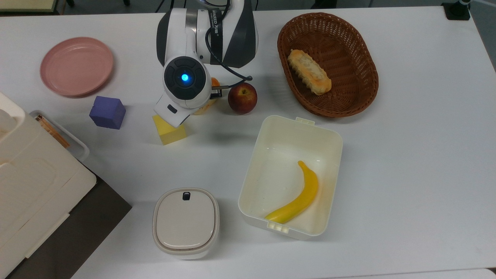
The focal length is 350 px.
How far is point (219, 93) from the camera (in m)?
0.835
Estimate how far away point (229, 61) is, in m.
0.637
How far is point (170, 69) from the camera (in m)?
0.568
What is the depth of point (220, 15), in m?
0.613
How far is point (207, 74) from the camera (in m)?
0.592
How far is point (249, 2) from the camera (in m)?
0.626
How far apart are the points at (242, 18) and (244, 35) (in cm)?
3.2
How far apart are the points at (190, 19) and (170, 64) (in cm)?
9.7
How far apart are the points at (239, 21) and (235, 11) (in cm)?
2.2
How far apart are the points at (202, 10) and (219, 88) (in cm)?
24.0
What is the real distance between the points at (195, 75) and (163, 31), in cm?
11.0
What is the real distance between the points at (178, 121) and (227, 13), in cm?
23.9
